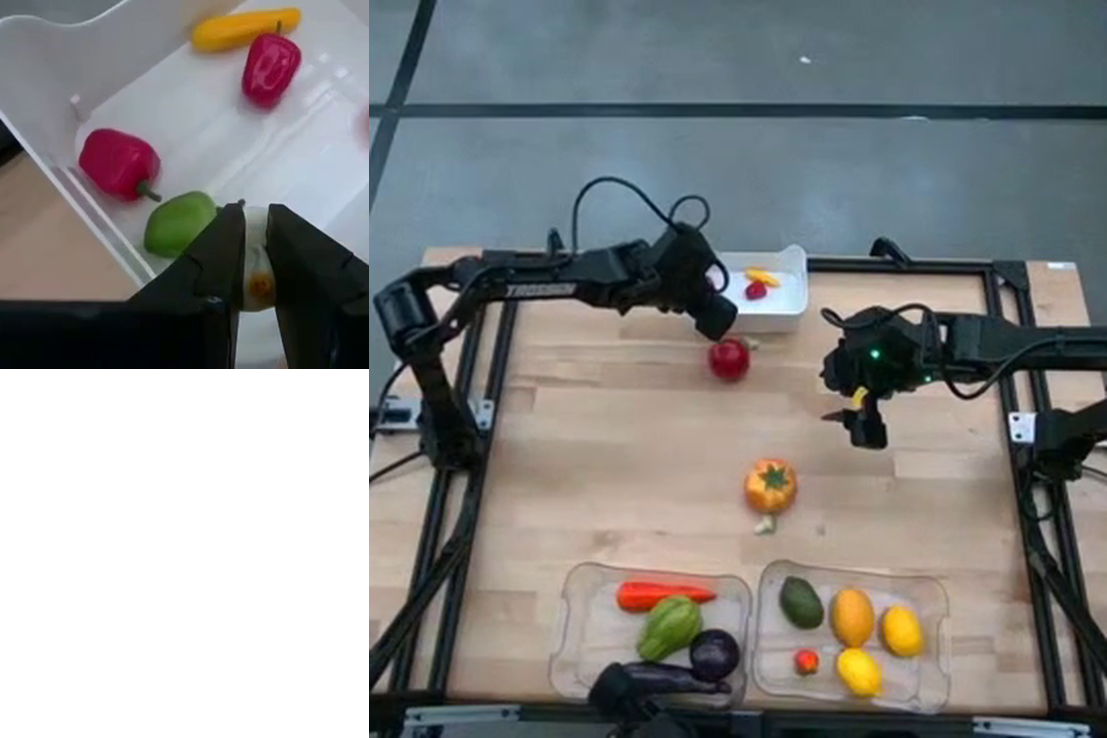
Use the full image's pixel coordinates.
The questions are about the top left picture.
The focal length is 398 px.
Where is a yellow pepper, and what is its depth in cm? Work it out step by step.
Location: (244, 27)
Opposite edges: (190, 39), (301, 18)
Apparent size = sqrt((301 - 190)**2 + (39 - 18)**2) = 113 px
Actual size ~ 6.5 cm
Depth = focal length * actual size / apparent size = 398 * 6.5 / 113 = 22.9 cm
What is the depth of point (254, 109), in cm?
21.4
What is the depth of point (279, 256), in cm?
8.7
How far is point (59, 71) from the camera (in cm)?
16.7
